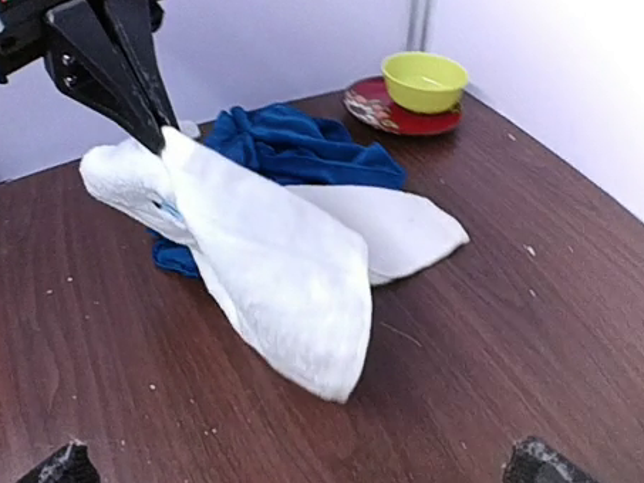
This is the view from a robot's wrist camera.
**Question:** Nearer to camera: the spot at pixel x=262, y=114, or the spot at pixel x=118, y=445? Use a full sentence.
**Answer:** Of the spot at pixel x=262, y=114 and the spot at pixel x=118, y=445, the one in front from the camera's view is the spot at pixel x=118, y=445.

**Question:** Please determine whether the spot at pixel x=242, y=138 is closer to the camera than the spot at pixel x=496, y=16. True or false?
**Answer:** true

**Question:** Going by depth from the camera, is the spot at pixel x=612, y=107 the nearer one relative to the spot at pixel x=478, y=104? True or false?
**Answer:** true

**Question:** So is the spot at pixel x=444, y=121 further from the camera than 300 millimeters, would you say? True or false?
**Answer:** true

